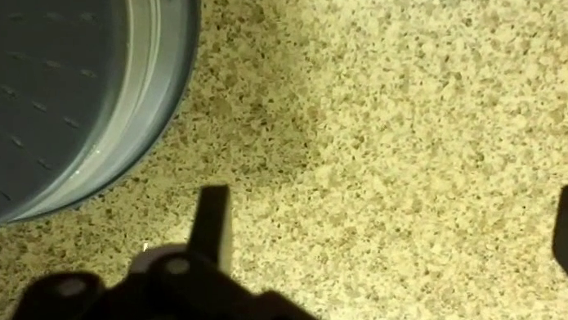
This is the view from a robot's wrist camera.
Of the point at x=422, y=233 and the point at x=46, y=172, the point at x=46, y=172 is higher.
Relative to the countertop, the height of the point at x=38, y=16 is 8.3 centimeters.
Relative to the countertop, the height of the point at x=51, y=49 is 8.3 centimeters.
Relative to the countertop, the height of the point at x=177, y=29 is 2.0 centimeters.
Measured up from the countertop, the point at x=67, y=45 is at 8.3 centimeters.
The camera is 34.6 centimeters above the countertop.
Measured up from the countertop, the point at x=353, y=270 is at 0.0 centimeters.
